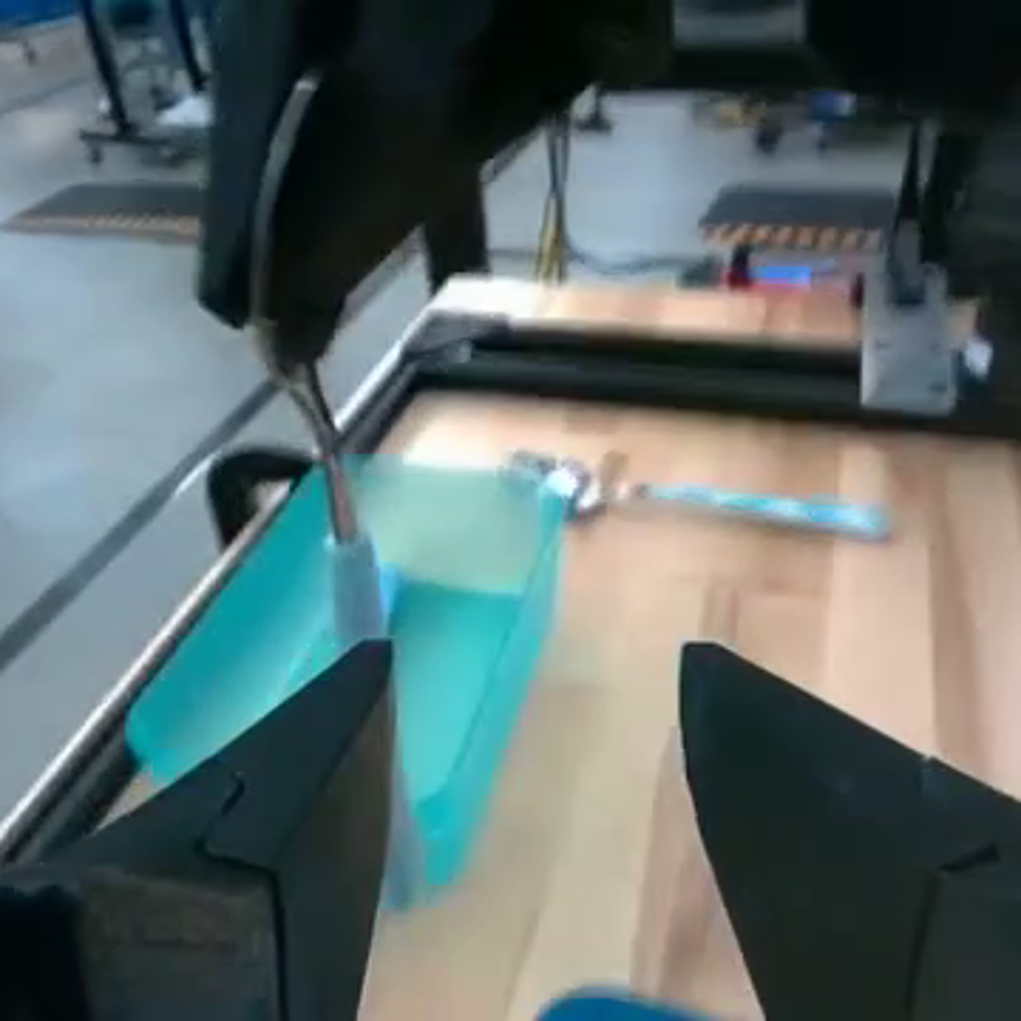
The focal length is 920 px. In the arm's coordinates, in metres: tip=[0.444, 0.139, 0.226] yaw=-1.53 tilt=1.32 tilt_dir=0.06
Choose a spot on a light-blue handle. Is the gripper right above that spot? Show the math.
Light-blue handle: pixel (849, 520)
Going straight down, the gripper lands: below the image
Error right in the image ≈ 0.171 m
Error up in the image ≈ 0.308 m
Image right, in the arm's axes = (cos(yaw), sin(yaw)) = (cos(-1.53), sin(-1.53)) = (0.041, -0.999)
Image up, in the arm's axes = (-sin(yaw), cos(yaw)) = (0.999, 0.041)
Move = error right × image right + error up × image up = 0.171 × (0.041, -0.999) + 0.308 × (0.999, 0.041) = (0.315, -0.158) m
Target = tip + move = (0.444, 0.139) + (0.315, -0.158) = (0.759, -0.019) m
Distance to move = √(0.315² + (-0.158)²) = 0.352 m
Lined up (within 0.02 m)? 0.352 ≥ 0.02, so no
